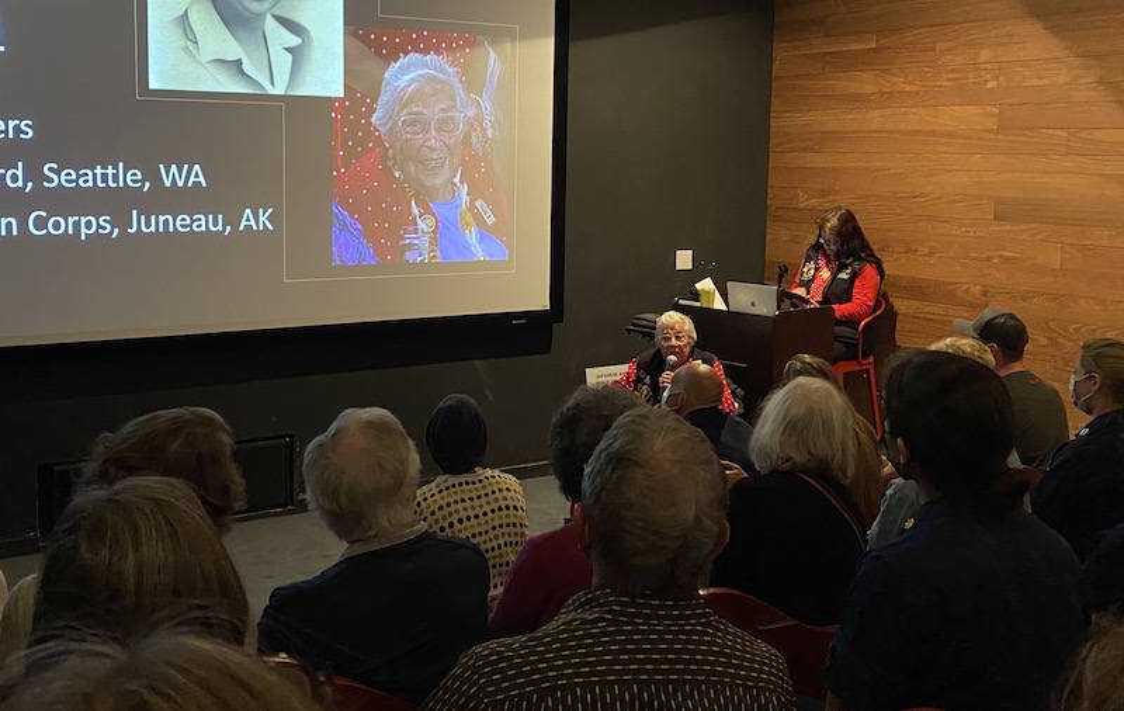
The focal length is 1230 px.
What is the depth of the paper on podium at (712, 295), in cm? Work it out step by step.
Endpoints: (706, 277), (722, 309)
True size ≈ 19.9 cm
Size in the image = √((722 - 706)² + (309 - 277)²) = 36 px
Distance from the camera = focal length × true size / size in the image = 1230 × 19.9 / 36 = 679.9 cm
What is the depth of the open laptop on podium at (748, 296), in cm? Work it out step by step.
Endpoints: (727, 296), (777, 301)
True size ≈ 26.6 cm
Size in the image = √((777 - 727)² + (301 - 296)²) = 50 px
Distance from the camera = focal length × true size / size in the image = 1230 × 26.6 / 50 = 654.4 cm
